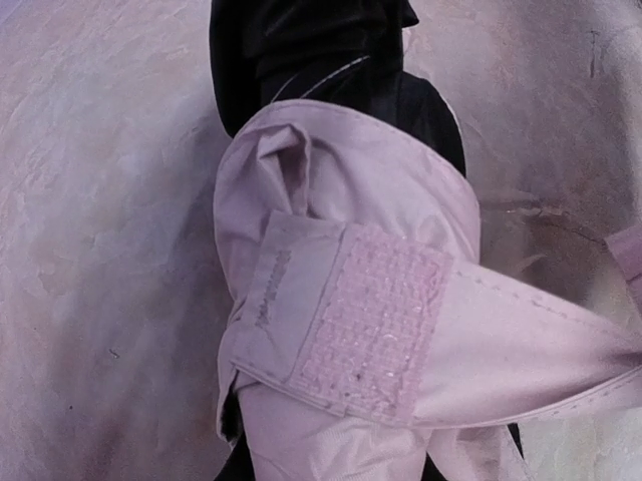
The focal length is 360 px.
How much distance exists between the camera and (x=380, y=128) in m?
0.070

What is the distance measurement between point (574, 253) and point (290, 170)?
0.134 metres

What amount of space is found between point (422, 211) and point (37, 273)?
17.8 centimetres

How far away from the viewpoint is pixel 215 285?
0.132m

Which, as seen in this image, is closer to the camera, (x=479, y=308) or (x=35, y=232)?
(x=479, y=308)

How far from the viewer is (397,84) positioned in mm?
83

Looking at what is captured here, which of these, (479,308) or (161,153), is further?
(161,153)

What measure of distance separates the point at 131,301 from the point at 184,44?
6.00 inches

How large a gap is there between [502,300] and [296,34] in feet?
0.261

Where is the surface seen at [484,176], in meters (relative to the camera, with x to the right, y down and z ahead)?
(0.071, -0.028, 0.143)

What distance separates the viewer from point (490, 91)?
0.159m

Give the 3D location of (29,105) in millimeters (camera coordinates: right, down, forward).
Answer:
(-208, -97, 179)

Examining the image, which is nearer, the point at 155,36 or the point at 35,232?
the point at 35,232

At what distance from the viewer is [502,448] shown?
0.092m

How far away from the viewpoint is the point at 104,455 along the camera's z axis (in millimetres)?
110

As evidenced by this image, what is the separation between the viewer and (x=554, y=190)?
0.140 metres

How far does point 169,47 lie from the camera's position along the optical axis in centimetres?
18.1
